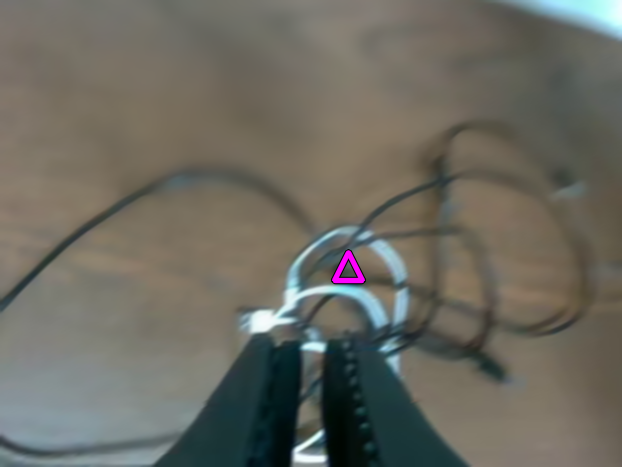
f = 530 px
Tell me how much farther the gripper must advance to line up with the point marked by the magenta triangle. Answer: About 298 mm along the axis.
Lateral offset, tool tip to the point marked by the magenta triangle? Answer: I'd say 30 mm to the right.
